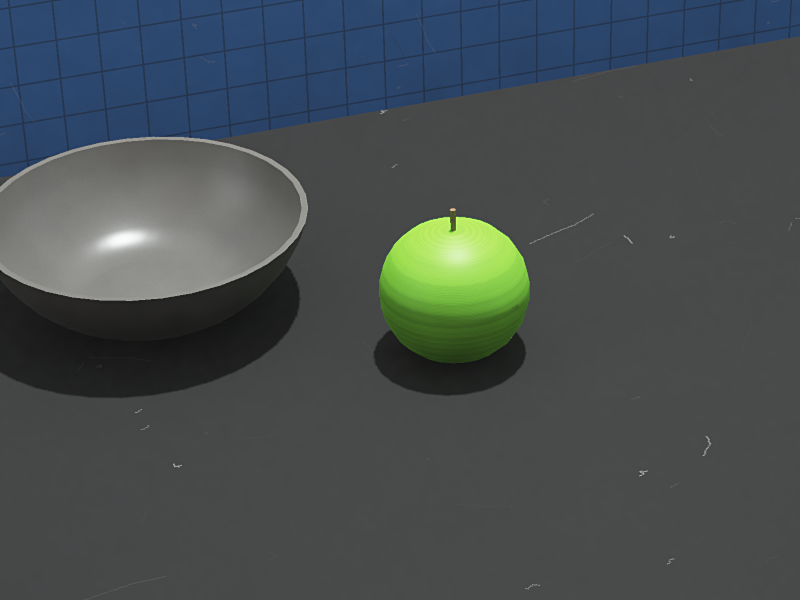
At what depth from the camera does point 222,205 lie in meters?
1.213

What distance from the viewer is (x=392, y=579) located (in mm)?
996

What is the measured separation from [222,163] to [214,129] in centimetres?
34.1

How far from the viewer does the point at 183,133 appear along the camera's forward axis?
1.545 metres

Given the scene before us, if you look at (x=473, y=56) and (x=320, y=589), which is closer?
(x=320, y=589)

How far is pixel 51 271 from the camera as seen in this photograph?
1.186m

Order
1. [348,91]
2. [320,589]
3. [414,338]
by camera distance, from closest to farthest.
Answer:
[320,589] < [414,338] < [348,91]

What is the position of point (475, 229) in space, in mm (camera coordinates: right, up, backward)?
(33, 31, -1108)

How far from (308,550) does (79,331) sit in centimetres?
18.0

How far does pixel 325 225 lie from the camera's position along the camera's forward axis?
1236mm

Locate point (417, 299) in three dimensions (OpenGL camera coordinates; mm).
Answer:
(8, 0, -1093)

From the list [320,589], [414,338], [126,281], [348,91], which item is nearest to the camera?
[320,589]

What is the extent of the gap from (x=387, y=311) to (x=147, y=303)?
0.105 m

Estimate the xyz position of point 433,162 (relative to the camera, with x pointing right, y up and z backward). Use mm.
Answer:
(17, 70, -1288)

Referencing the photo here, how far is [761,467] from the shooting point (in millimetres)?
1053

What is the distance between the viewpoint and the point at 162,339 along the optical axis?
1141mm

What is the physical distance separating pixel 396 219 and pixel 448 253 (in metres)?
0.148

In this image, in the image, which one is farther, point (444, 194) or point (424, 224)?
point (444, 194)

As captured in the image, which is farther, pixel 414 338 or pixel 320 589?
pixel 414 338

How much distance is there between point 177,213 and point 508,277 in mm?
198

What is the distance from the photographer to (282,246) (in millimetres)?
1128

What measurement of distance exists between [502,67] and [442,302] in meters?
0.528

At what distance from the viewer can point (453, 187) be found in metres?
1.265
